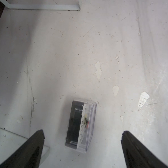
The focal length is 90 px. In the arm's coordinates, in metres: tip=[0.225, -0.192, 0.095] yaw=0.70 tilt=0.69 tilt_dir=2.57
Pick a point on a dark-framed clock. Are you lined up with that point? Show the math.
Dark-framed clock: at (77, 116)
Where the gripper would land, going straight down: (91, 125)
Offset right in the picture: about -0.015 m
Offset up in the picture: about 0.014 m
Picture right, in the arm's axes = (cos(yaw), sin(yaw)) = (cos(0.70), sin(0.70)) = (0.765, 0.644)
Picture up, in the arm's axes = (-sin(yaw), cos(yaw)) = (-0.644, 0.765)
Move = offset right * picture right + offset up * picture up = -0.015 * (0.765, 0.644) + 0.014 * (-0.644, 0.765) = (-0.020, 0.001) m
Goal = tip + move = (0.225, -0.192) + (-0.020, 0.001) = (0.205, -0.191) m
Distance to move = sqrt((-0.020)^2 + 0.001^2) = 0.02002 m
Lined up (within 0.02 m)? 0.02002 >= 0.02, so no
